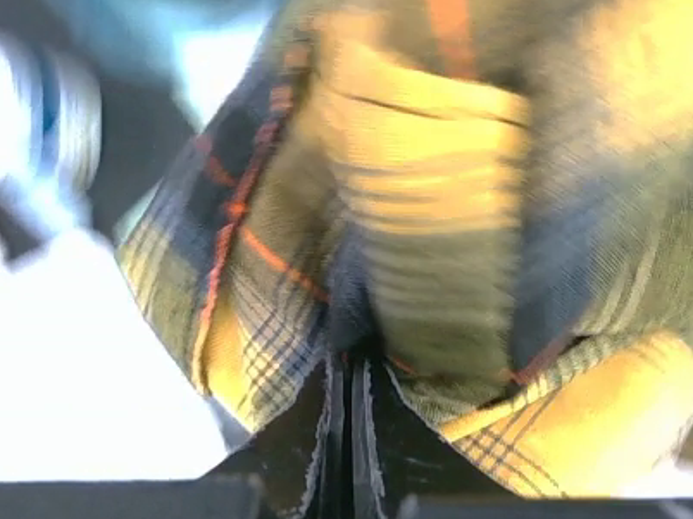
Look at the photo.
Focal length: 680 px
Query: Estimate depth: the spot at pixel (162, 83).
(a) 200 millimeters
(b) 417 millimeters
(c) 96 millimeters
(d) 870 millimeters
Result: (b)
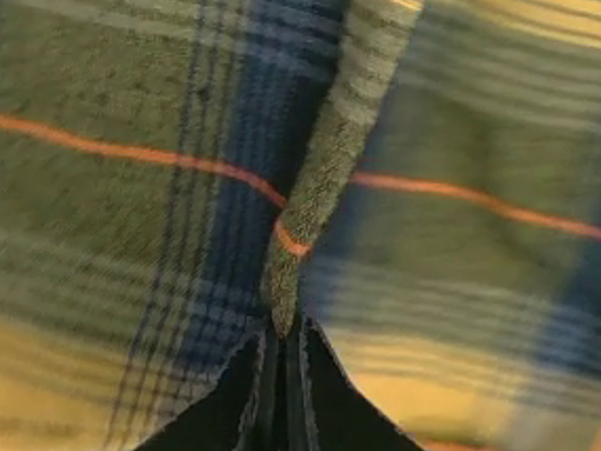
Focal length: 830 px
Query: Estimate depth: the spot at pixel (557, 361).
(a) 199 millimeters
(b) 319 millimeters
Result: (a)
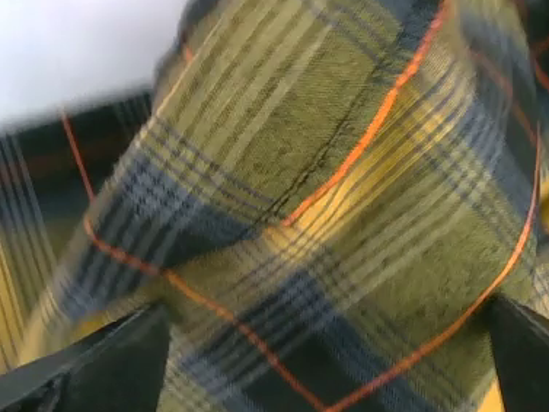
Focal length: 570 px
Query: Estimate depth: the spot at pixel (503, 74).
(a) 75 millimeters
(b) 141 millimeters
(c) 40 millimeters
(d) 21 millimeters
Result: (b)
